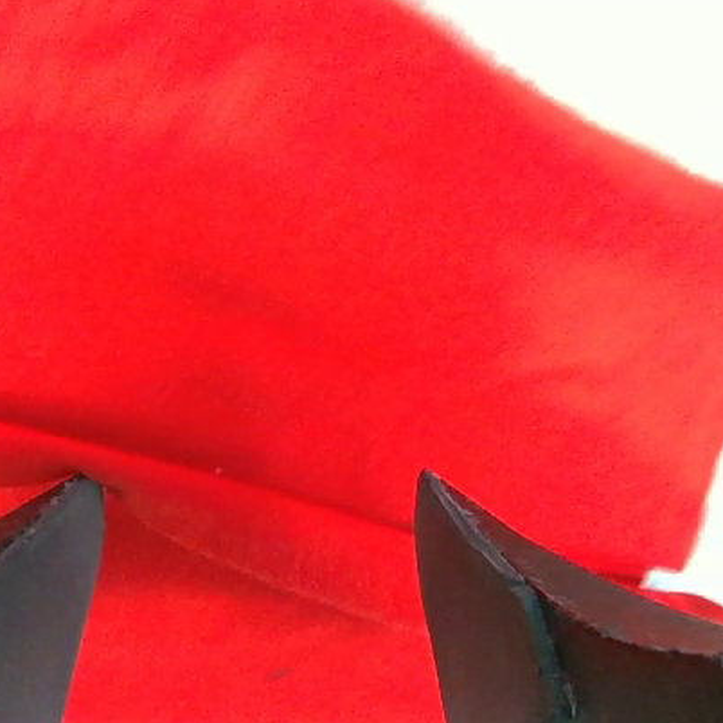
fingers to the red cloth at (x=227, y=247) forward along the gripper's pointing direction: 2 inches
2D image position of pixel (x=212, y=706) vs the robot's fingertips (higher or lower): lower
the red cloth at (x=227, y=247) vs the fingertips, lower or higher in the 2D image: higher
